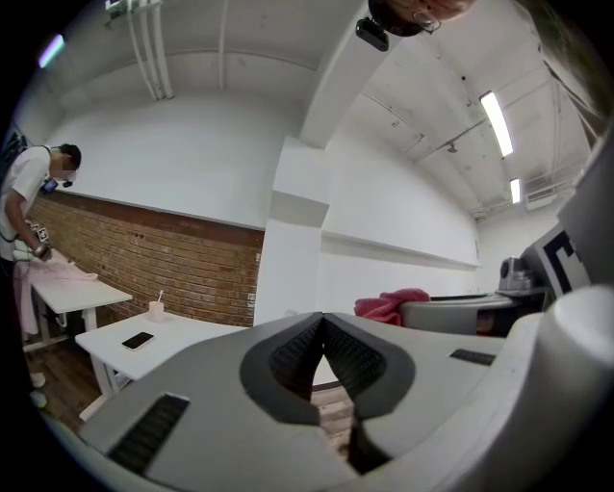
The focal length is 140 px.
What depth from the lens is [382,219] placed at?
52.51 inches

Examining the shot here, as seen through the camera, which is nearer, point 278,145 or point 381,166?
point 278,145

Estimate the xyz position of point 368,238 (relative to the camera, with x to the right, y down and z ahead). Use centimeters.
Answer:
(54.6, -6.8, 123.6)

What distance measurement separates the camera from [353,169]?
52.78 inches

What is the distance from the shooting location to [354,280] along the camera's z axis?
1.301 meters

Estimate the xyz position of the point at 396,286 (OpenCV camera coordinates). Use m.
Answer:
(1.012, 0.469, 1.451)

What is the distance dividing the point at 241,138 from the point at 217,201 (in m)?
0.644

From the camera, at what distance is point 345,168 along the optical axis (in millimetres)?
1313

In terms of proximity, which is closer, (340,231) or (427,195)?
(340,231)

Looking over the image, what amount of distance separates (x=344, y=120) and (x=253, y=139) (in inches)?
48.80

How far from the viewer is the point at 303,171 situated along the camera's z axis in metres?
0.943

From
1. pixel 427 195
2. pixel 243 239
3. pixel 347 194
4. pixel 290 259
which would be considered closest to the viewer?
pixel 290 259

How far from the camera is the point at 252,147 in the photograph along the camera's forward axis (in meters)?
1.069

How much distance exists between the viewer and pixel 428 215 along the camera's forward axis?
1678mm

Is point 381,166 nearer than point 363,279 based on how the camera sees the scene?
No

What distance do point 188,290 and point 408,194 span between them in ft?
8.277

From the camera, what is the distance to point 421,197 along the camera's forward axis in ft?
5.552

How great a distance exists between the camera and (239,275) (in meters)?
1.034

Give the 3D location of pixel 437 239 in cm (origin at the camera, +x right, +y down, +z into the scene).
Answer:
(188.6, -8.3, 165.3)

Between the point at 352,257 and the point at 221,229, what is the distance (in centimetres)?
115.5

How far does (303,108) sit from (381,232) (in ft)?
5.581

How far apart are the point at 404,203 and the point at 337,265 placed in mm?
1170

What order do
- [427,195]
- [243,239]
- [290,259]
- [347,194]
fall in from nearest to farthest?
[290,259]
[243,239]
[347,194]
[427,195]
